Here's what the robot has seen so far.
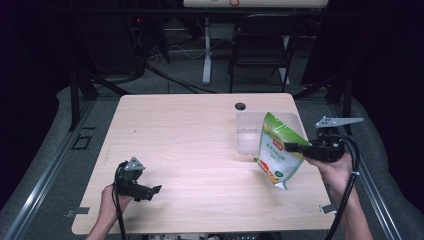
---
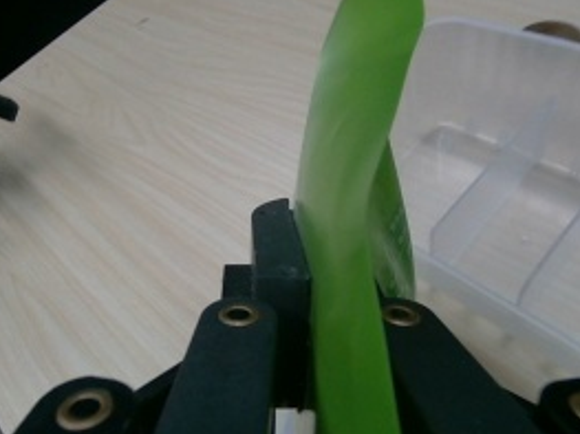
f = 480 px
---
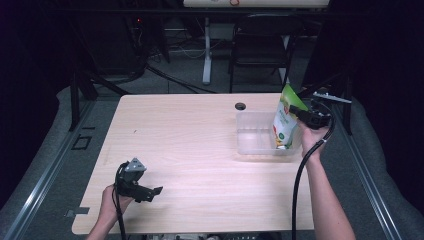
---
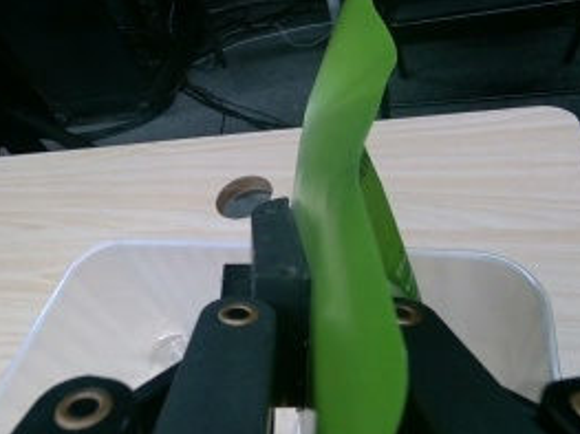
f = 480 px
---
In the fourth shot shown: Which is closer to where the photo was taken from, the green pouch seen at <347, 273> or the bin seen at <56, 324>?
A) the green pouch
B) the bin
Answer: A)
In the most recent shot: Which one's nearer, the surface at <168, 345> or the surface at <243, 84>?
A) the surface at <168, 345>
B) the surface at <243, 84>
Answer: A)
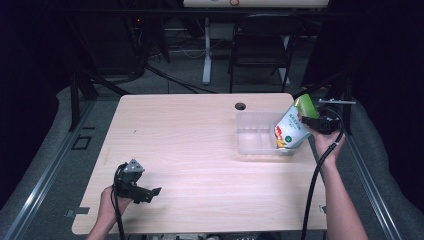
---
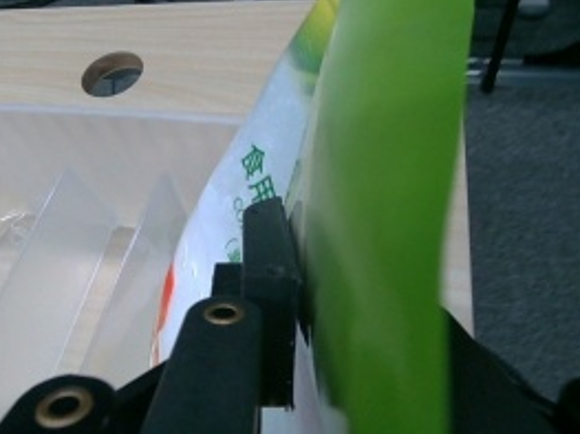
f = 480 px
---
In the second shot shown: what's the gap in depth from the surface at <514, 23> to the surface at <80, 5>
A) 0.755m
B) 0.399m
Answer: A)
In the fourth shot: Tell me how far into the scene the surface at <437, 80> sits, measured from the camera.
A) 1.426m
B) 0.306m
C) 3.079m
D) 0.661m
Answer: A)
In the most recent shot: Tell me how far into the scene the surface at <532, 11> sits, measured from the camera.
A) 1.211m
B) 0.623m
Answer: A)
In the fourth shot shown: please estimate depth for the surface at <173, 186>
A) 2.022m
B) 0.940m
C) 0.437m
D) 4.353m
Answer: C)
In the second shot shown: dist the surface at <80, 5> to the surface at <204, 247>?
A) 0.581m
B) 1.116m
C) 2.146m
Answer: B)
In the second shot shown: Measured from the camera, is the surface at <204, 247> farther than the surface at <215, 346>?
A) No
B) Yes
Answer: B)
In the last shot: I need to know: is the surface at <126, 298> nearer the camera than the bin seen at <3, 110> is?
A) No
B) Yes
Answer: A)
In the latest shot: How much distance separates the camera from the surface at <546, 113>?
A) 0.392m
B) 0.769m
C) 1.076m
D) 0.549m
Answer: C)
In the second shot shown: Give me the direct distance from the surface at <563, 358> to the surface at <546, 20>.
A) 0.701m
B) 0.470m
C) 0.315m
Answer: C)
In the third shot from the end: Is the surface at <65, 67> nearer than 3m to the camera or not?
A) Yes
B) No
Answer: A)
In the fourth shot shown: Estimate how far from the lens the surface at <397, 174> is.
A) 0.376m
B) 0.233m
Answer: A)
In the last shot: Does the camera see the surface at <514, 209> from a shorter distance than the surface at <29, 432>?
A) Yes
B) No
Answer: B)
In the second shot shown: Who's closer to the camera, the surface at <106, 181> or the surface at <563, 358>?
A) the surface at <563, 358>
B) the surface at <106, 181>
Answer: A)
